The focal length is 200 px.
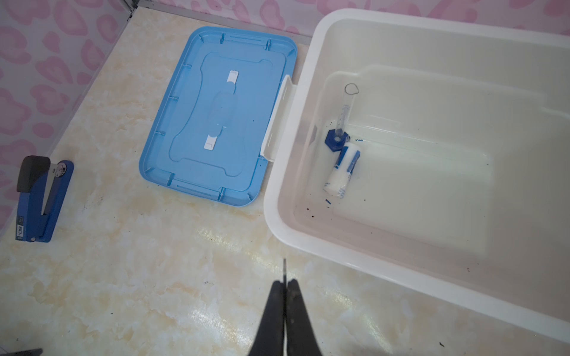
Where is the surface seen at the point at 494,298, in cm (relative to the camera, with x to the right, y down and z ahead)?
(15.4, 8.1, 14.4)

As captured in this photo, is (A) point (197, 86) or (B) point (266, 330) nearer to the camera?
(B) point (266, 330)

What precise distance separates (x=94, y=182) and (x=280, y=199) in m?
0.44

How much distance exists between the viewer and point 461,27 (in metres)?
0.19

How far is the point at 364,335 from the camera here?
0.963ft

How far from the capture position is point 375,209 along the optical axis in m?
0.33

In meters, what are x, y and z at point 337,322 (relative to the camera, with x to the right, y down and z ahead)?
(0.082, 0.204, 0.301)

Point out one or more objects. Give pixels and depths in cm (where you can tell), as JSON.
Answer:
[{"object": "white blue-labelled bottle", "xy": [342, 169], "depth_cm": 31.5}, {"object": "blue-based small cylinder", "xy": [340, 123], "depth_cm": 31.1}, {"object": "blue stapler", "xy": [40, 200]}]

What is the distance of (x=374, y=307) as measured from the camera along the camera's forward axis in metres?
0.30

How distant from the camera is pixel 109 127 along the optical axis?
1.401 feet

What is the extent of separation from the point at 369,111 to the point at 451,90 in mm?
103

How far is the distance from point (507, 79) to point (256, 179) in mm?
341

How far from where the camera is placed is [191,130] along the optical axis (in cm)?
39.5

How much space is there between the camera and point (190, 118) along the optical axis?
1.317 feet

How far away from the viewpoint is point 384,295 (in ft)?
0.99

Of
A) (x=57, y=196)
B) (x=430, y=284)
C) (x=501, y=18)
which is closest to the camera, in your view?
(x=430, y=284)

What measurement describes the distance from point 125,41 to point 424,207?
715mm

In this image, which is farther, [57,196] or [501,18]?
[57,196]
